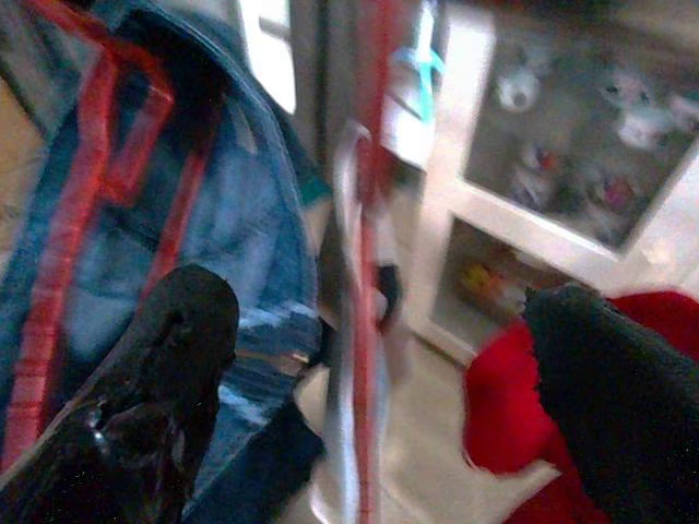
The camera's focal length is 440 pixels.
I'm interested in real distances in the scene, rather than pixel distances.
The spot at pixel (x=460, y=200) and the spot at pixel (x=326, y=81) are 47.9 centimetres apart.
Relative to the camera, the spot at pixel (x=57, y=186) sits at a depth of 23.6 centimetres.
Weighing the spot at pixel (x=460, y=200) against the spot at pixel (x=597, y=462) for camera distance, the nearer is the spot at pixel (x=597, y=462).
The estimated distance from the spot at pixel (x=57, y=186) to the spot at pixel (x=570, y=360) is 25.9 centimetres.
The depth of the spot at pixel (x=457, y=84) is 63.2 centimetres.
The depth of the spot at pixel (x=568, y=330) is 8.6 centimetres.
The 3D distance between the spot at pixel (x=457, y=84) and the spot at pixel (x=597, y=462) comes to 63.3 centimetres.
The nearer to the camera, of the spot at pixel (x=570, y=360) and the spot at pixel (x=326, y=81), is the spot at pixel (x=570, y=360).
